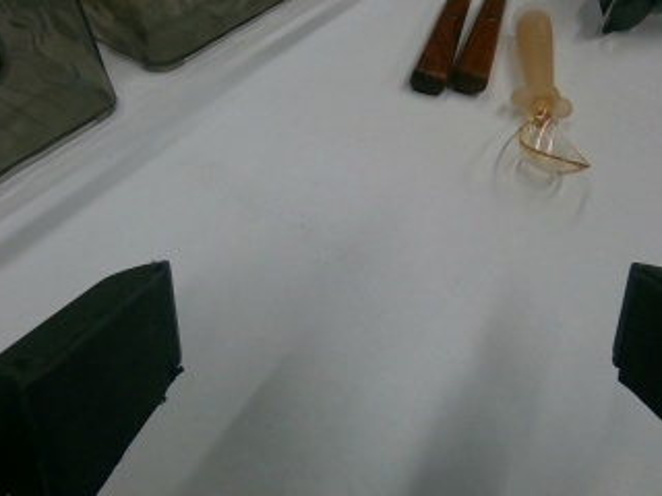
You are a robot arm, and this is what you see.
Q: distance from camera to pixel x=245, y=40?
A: It's 22.7 centimeters away.
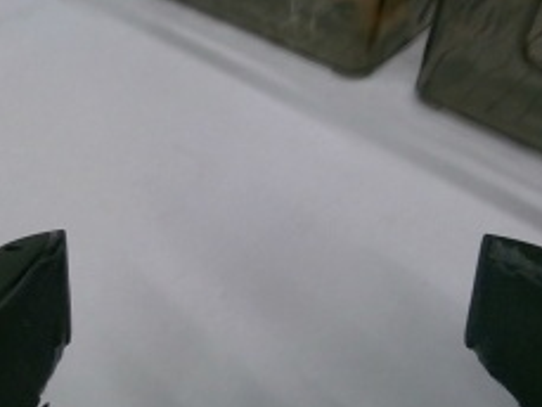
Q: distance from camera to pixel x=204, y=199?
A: It's 17.8 centimeters away.
